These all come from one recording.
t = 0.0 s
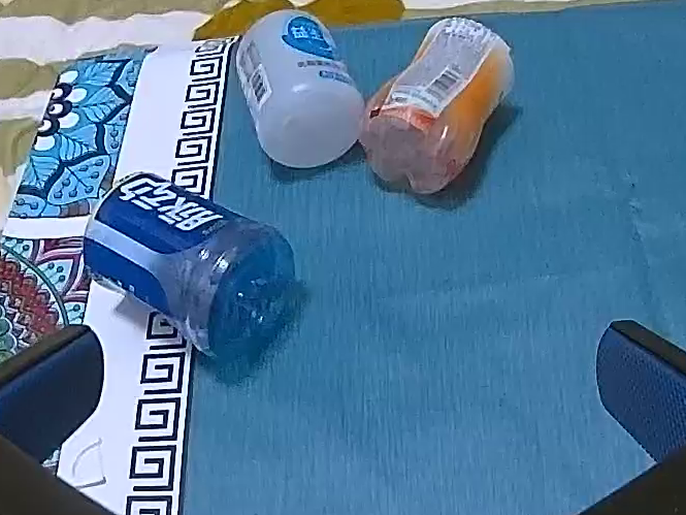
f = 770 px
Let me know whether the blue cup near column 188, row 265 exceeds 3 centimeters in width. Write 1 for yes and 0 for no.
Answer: 1
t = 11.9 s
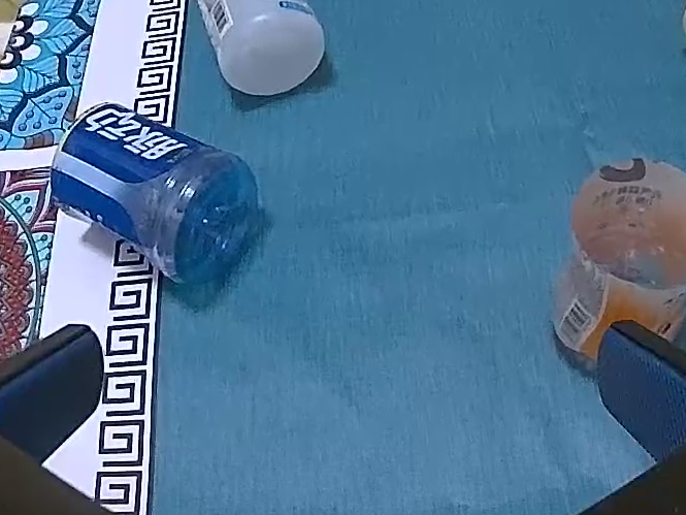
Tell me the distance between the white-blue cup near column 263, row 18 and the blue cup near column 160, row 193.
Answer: 11.9 centimeters
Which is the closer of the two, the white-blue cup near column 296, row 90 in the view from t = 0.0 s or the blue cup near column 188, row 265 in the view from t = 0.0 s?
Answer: the blue cup
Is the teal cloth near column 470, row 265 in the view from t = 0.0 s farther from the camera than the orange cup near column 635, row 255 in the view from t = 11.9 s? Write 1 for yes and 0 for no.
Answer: 1
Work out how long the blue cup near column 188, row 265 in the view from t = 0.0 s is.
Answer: 10.9 centimeters
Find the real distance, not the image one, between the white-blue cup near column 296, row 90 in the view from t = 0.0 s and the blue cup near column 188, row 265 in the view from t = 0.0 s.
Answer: 11.8 centimeters
